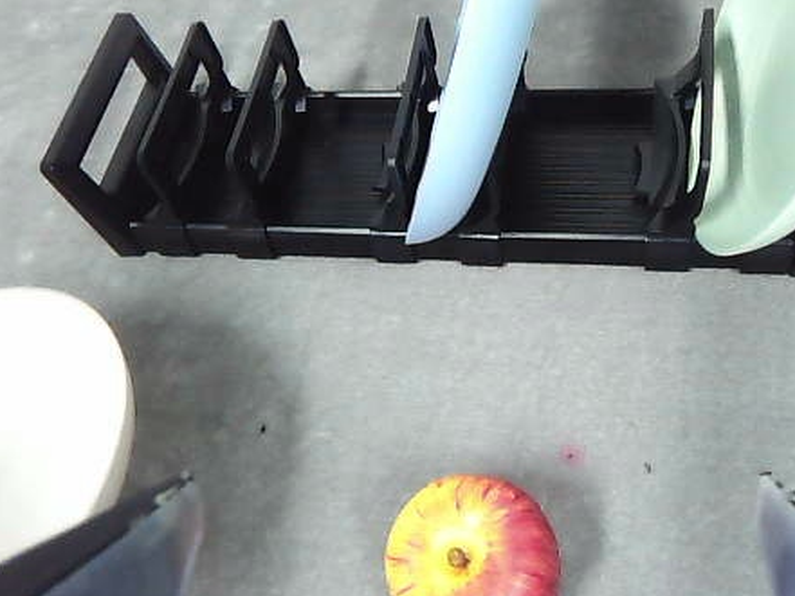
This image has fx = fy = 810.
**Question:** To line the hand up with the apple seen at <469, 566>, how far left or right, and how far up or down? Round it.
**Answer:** left: 0 inches, then down: 5 inches

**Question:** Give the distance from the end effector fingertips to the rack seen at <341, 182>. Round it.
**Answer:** 15 inches

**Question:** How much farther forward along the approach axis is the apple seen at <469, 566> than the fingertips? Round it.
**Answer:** 6 inches

